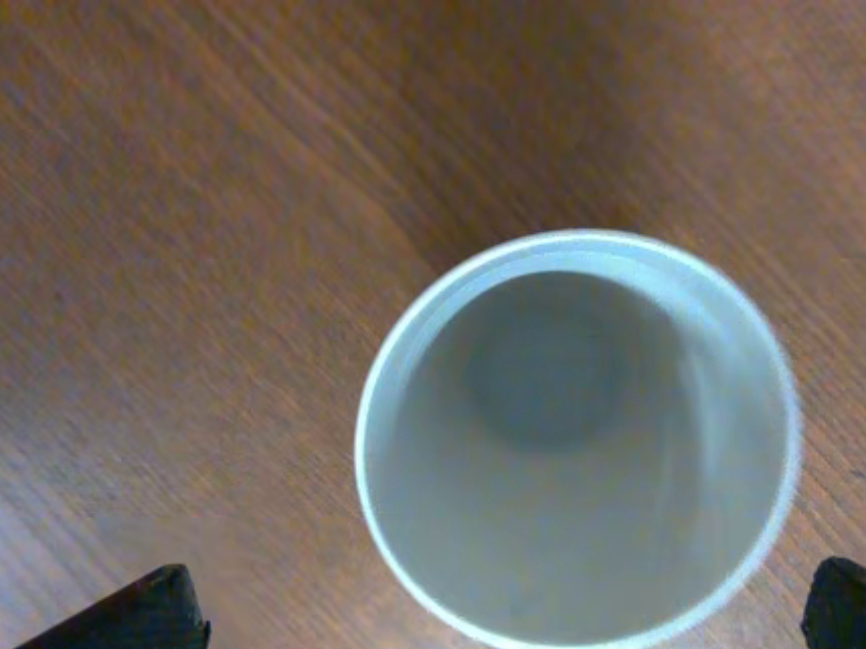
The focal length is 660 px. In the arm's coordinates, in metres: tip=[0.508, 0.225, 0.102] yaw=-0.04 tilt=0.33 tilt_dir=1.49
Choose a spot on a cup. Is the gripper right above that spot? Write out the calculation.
Cup: at (579, 417)
Going straight down, the gripper lands at: (504, 434)
Gap right in the image ≈ 0.023 m
Gap up in the image ≈ 0.005 m
Image right, in the arm's axes = (cos(yaw), sin(yaw)) = (cos(-0.04), sin(-0.04)) = (0.999, -0.040)
Image up, in the arm's axes = (-sin(yaw), cos(yaw)) = (0.040, 0.999)
Move = gap right * image right + gap up * image up = 0.023 * (0.999, -0.040) + 0.005 * (0.040, 0.999) = (0.023, 0.004) m
Goal = tip + move = (0.508, 0.225) + (0.023, 0.004) = (0.531, 0.229) m
Distance to move = sqrt(0.023^2 + 0.004^2) = 0.023 m
Lined up (within 0.02 m)? 0.023 >= 0.02, so no
